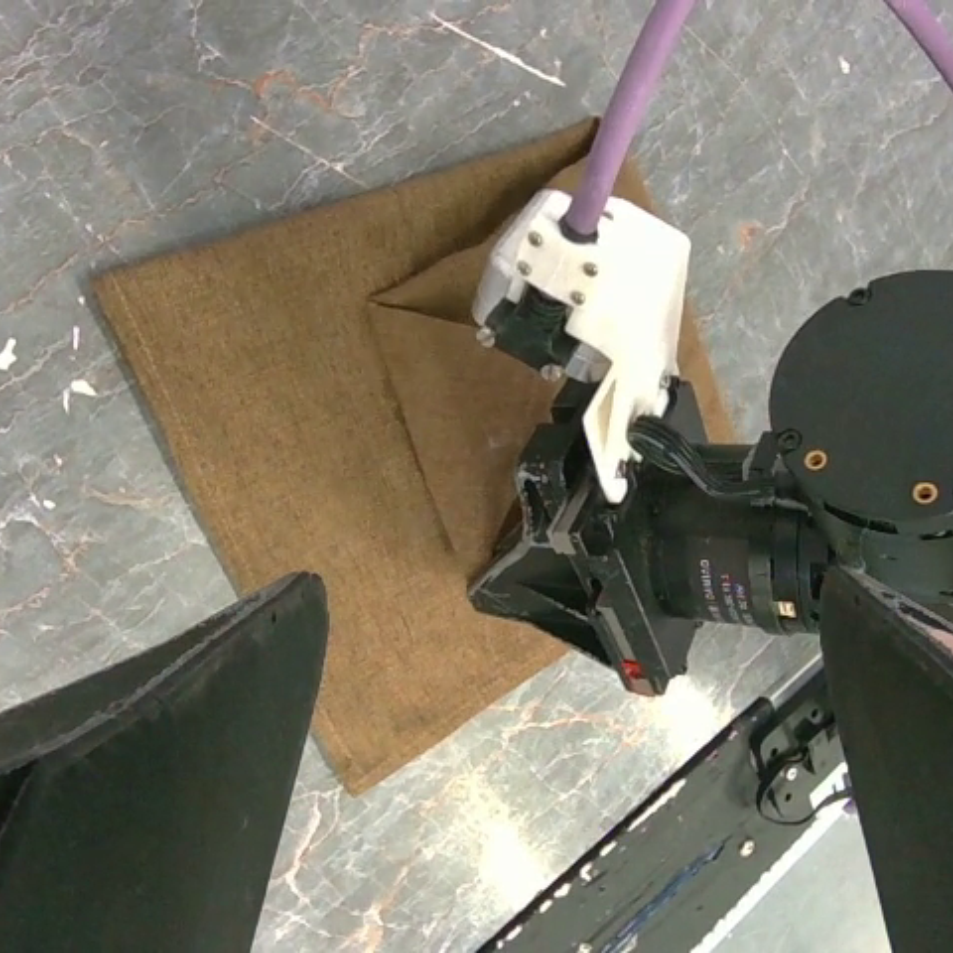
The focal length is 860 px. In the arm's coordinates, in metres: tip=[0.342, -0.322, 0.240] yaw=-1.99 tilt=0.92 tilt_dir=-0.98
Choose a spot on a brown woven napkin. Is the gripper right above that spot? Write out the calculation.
Brown woven napkin: pixel (346, 421)
Going straight down, the gripper lands at: (240, 463)
Offset right in the image ≈ 0.043 m
Offset up in the image ≈ 0.014 m
Image right, in the arm's axes = (cos(yaw), sin(yaw)) = (cos(-1.99), sin(-1.99)) = (-0.407, -0.913)
Image up, in the arm's axes = (-sin(yaw), cos(yaw)) = (0.913, -0.407)
Move = offset right × image right + offset up × image up = 0.043 × (-0.407, -0.913) + 0.014 × (0.913, -0.407) = (-0.005, -0.045) m
Target = tip + move = (0.342, -0.322) + (-0.005, -0.045) = (0.337, -0.367) m
Length of the move = √((-0.005)² + (-0.045)²) = 0.045 m
Lined up (within 0.02 m)? 0.045 ≥ 0.02, so no
